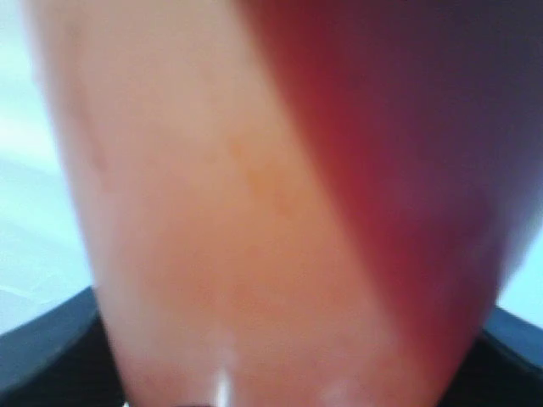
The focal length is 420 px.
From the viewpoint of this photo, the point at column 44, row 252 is 46.0 cm away.
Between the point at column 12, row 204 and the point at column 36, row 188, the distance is 4.5 cm.
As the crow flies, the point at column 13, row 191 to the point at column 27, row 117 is 9.3 cm.
